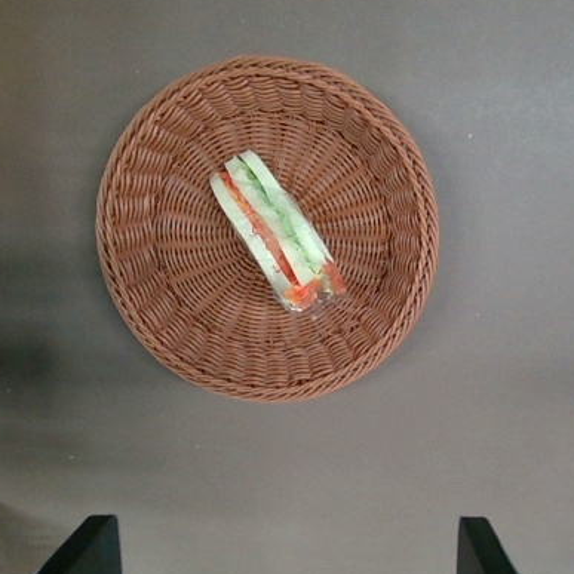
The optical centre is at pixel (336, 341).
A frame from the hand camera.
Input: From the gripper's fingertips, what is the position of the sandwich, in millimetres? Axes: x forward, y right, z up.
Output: [284, -34, 136]
